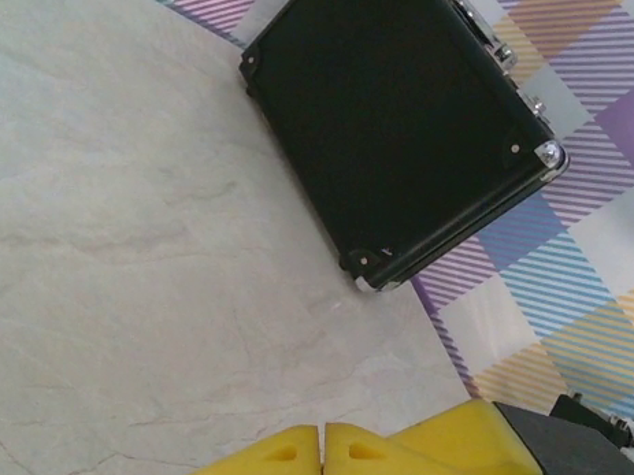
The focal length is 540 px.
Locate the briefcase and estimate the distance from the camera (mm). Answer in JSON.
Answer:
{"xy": [395, 101], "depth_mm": 475}

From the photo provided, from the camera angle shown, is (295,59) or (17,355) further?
(295,59)

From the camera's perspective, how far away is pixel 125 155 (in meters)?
0.382

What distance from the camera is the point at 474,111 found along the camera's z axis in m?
0.432

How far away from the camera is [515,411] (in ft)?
0.347

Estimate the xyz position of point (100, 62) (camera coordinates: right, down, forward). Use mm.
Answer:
(-171, -138, 427)

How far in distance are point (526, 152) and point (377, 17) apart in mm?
189

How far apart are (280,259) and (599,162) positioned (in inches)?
14.45

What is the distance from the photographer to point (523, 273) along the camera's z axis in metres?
0.602

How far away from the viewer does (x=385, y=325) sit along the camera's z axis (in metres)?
0.510

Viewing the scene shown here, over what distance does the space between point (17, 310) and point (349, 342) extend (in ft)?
0.863

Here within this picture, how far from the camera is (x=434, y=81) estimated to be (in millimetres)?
453

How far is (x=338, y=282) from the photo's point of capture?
494mm

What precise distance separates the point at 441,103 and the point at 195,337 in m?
0.276

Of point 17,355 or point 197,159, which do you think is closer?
point 17,355

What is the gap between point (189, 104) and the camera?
19.32 inches

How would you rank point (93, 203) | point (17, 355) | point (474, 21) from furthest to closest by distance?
1. point (474, 21)
2. point (93, 203)
3. point (17, 355)

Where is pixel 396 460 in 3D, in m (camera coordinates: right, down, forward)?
(0.011, 0.031, 0.073)
